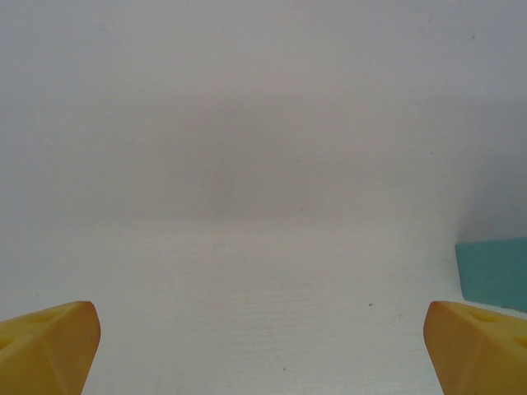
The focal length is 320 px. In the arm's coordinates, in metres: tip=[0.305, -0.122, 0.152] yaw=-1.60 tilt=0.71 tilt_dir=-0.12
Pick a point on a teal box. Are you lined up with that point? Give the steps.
Teal box: pixel (492, 267)
Where the gripper would land, going straight down: (252, 295)
Offset right in the picture ≈ 0.150 m
Offset up in the picture ≈ 0.017 m
Picture right, in the arm's axes = (cos(yaw), sin(yaw)) = (cos(-1.60), sin(-1.60)) = (-0.029, -1.000)
Picture up, in the arm's axes = (-sin(yaw), cos(yaw)) = (1.000, -0.029)
Move = offset right × picture right + offset up × picture up = 0.150 × (-0.029, -1.000) + 0.017 × (1.000, -0.029) = (0.013, -0.150) m
Target = tip + move = (0.305, -0.122) + (0.013, -0.150) = (0.318, -0.272) m
Length of the move = √(0.013² + (-0.150)²) = 0.151 m
Lined up (within 0.02 m)? 0.151 ≥ 0.02, so no
